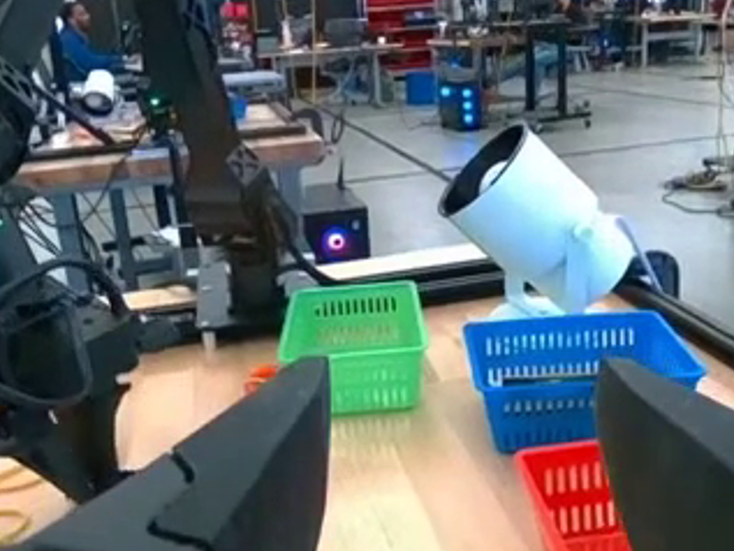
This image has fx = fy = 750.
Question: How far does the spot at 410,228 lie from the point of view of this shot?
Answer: approx. 3.329 m

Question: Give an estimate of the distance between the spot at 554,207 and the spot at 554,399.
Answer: approx. 0.190 m

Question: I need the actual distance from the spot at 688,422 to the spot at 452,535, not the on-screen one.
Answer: approx. 0.388 m

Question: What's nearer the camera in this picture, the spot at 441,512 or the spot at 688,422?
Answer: the spot at 688,422

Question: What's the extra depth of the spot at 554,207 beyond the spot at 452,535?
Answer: approx. 0.178 m

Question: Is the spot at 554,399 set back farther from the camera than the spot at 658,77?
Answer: no

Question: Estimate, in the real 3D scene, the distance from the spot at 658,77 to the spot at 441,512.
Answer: approx. 5.425 m

